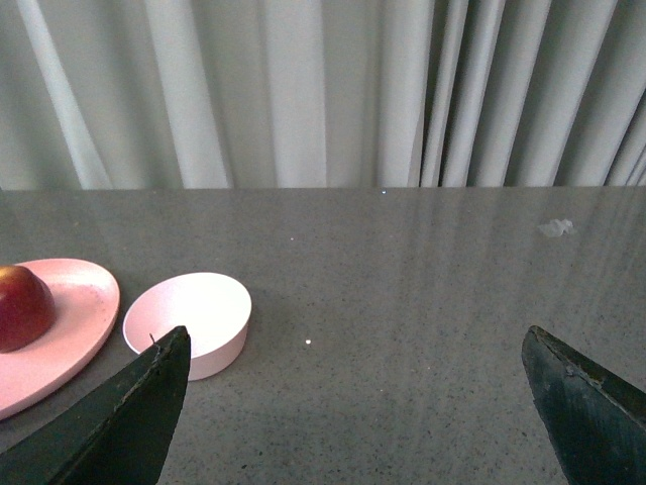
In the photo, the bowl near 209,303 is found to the left of the gripper.
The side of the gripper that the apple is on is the left.
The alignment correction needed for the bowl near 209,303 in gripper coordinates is 13.6 cm to the left and 20.9 cm down.
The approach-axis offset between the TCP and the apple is 23.7 cm.
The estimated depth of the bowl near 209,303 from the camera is 44.8 cm.
